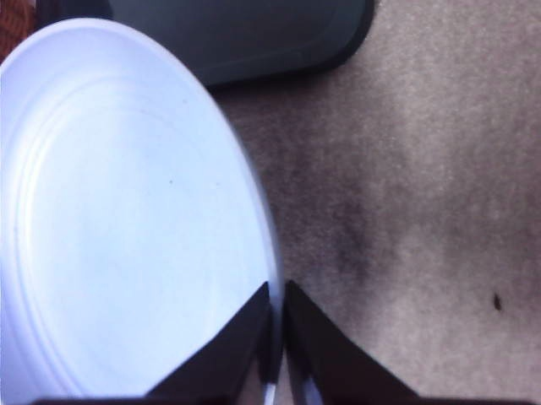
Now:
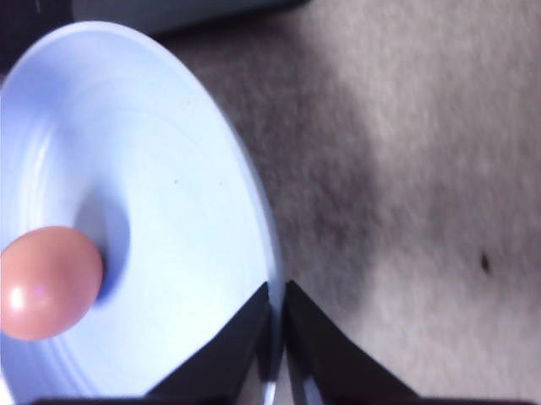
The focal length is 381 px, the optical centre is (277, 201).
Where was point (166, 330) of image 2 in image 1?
hidden
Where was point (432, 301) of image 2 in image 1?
[448, 337]
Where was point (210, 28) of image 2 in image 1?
[247, 84]
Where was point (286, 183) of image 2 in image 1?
[311, 222]
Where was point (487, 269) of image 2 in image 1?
[499, 308]
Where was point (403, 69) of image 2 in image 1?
[421, 127]
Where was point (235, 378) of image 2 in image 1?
on the gripper
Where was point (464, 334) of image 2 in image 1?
[478, 369]
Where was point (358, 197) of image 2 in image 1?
[379, 237]
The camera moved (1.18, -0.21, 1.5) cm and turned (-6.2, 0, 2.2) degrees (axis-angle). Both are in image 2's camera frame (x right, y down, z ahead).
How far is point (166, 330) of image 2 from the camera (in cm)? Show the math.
Match in image 1: hidden, so can't triangulate
Depth by eye ≈ 16.9 cm
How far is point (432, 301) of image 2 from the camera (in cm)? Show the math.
Match in image 1: (448, 337)
Lens distortion: small
Corrected for the turn = (448, 337) rotated by (6.2, 0, -2.2) degrees = (447, 286)
Disparity in x = 447 − 432 = 15 px
Pixels from centre = 447 − 277 = 170 px
Depth = (focal length × move right − pixels from centre × move ahead) / disparity = (381 × 1.18 − 170 × 1.5) / 15 = (449.58 − 255) / 15 = 194.58 / 15 = 13.0 cm
